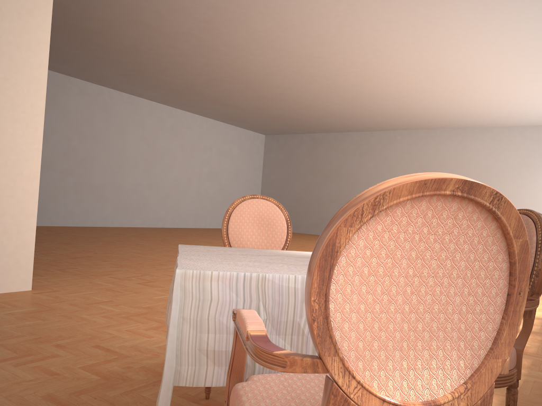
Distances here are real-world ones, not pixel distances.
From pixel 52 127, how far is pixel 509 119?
1272 centimetres

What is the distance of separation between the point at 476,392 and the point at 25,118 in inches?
162

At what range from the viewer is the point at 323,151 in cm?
1836

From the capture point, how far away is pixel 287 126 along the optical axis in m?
17.5

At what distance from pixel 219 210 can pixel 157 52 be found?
8.59 m

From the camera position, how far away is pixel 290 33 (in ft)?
27.3

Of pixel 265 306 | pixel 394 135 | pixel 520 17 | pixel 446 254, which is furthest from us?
pixel 394 135

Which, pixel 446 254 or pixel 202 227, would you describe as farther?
pixel 202 227

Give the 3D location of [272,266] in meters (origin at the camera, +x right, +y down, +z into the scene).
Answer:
(0.01, 0.18, 1.45)

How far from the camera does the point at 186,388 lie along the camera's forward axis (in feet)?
7.10

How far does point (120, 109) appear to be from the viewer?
13.9 m

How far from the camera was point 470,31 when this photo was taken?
7.69 metres

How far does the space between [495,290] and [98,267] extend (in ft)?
18.2

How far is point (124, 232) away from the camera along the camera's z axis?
12.0 m

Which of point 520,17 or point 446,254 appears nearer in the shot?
point 446,254

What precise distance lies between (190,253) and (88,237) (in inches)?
346

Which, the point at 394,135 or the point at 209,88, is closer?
the point at 209,88

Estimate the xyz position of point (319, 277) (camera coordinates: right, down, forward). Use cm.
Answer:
(8, 11, 73)

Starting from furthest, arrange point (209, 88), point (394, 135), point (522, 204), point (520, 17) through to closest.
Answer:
point (394, 135), point (522, 204), point (209, 88), point (520, 17)

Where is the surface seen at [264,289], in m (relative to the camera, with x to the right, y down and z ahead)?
(-0.02, 0.22, 1.27)

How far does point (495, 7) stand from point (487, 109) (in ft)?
21.5

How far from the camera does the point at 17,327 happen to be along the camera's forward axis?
294 cm

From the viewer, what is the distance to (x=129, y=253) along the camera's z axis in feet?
24.3
